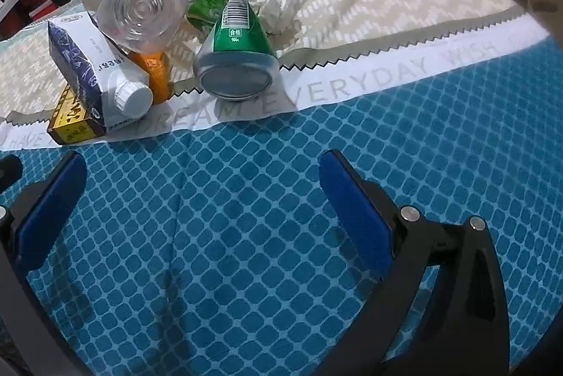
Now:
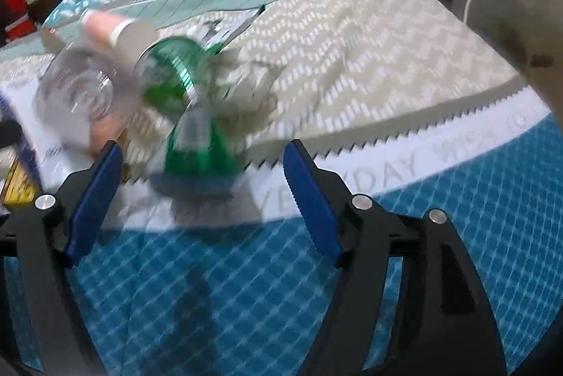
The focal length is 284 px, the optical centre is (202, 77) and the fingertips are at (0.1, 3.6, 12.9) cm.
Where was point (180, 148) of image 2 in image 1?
[227, 25]
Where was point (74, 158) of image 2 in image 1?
[127, 69]
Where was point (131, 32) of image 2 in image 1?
out of view
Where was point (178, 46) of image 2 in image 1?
out of view
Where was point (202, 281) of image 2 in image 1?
[248, 163]
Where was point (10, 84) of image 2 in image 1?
[62, 20]
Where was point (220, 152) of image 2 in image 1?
[260, 35]
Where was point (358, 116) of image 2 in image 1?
[371, 32]
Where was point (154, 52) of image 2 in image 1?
out of view
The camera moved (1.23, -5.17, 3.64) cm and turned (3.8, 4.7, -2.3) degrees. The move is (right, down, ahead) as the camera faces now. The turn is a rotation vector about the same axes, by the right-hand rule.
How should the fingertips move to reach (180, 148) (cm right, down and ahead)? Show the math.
Match in image 1: (227, 25)
Lens distortion: small
Corrected for the turn = (227, 25) rotated by (-3.8, -4.7, 2.3) degrees = (205, 45)
Parallax in y = 45 - 148 = -103 px
Pixels from centre = 45 - 77 = -32 px
Depth = (focal length * move down - pixels from centre * move ahead) / parallax = (284 * (-5.17) - (-32) * 3.64) / (-103) = (-1468.28 - (-116.48)) / (-103) = -1351.8 / (-103) = 13.1 cm
Right of the camera = (x - centre x) * depth / focal length = (180 - 202) * 13.1 / 284 = -1.0 cm
Down from the camera = (y - centre y) * depth / focal length = (148 - 77) * 13.1 / 284 = 3.3 cm
From the fingertips = (right, down, depth) - fingertips = (-1.0, 3.3, 13.1) - (0.1, 3.6, 12.9) = (-1.1, -0.3, 0.2) cm
Between the fingers? yes
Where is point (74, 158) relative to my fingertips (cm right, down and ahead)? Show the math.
Match in image 1: (127, 69)
Lens distortion: too large to triangulate
Depth by eye ~ 17.7 cm
Right of the camera ~ -8.8 cm
Down from the camera ~ 5.6 cm
From the fingertips = (right, down, depth) - fingertips = (-8.8, 5.6, 17.7) - (0.1, 3.6, 12.9) = (-8.9, 2.0, 4.8) cm
Between the fingers? no
